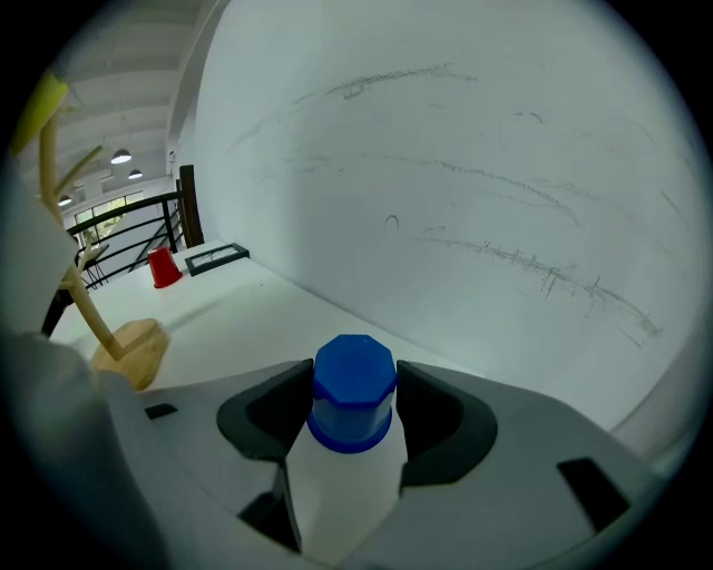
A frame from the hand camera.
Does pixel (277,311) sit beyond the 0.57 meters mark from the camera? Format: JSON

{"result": false}

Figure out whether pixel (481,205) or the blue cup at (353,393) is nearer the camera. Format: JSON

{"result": "blue cup at (353,393)"}

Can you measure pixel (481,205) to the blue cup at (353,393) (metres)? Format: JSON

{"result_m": 0.161}

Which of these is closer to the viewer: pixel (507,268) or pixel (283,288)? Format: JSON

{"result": "pixel (507,268)"}

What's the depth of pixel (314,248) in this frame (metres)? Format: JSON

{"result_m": 0.239}

